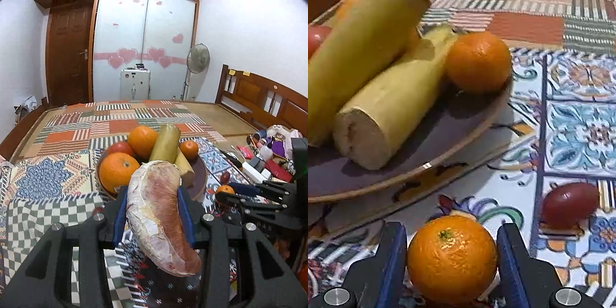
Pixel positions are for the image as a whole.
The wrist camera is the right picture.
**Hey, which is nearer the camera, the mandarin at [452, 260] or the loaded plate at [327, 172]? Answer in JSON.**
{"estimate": "mandarin"}

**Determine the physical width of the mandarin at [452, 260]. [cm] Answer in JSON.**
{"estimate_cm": 3.2}

